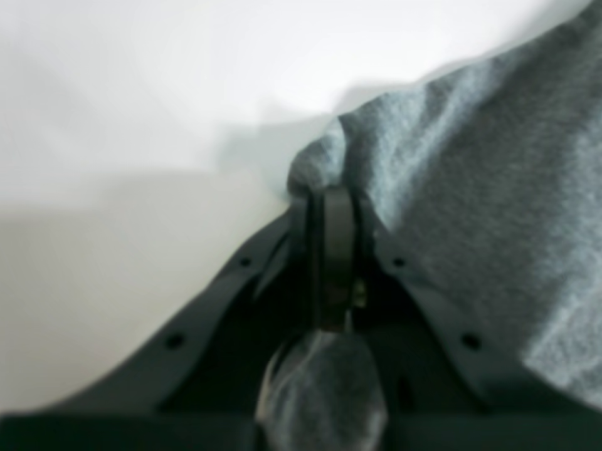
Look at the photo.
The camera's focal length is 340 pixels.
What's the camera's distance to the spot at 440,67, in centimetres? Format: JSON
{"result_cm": 12.5}
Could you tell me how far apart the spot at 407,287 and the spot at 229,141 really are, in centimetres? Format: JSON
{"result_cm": 7.4}
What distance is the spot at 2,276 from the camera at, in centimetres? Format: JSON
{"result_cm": 10.6}
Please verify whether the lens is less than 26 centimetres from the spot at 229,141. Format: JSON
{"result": true}
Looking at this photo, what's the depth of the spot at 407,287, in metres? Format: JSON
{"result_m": 0.075}
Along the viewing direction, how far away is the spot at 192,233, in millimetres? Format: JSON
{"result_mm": 114}
